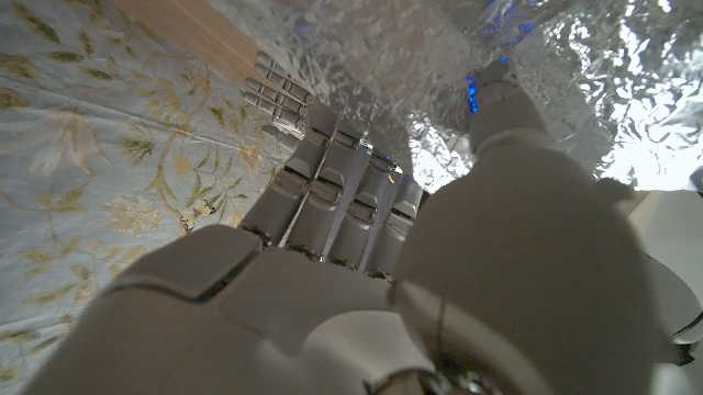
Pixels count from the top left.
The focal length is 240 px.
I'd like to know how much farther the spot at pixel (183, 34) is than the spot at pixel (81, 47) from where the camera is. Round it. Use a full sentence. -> Compared with the spot at pixel (81, 47), the spot at pixel (183, 34) is farther from the lens by 8 cm.
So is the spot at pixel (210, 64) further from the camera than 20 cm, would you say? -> yes
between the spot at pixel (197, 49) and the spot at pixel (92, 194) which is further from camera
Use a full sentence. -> Between the spot at pixel (92, 194) and the spot at pixel (197, 49), the one that lies farther from the camera is the spot at pixel (197, 49).
